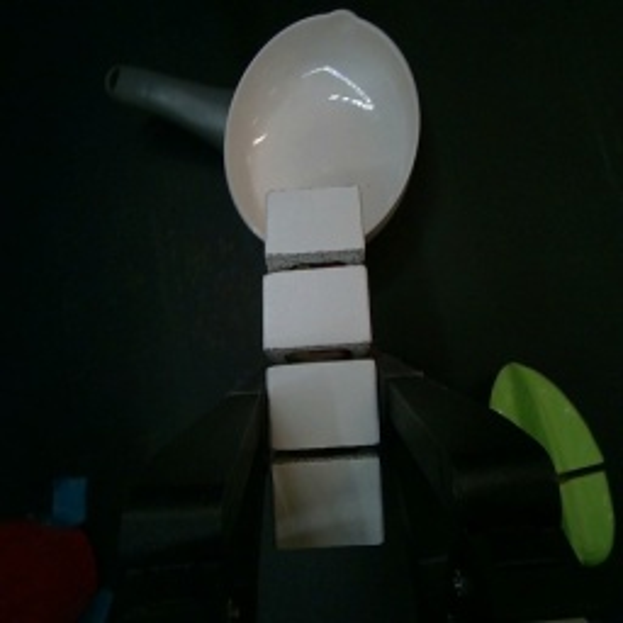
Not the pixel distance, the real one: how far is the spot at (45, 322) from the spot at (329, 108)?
approximately 19.9 centimeters

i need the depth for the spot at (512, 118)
approximately 20.9 centimeters

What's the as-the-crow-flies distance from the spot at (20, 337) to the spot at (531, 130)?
approximately 31.4 centimeters

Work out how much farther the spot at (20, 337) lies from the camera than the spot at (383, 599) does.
approximately 5.3 centimeters

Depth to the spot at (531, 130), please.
approximately 20.6 centimeters

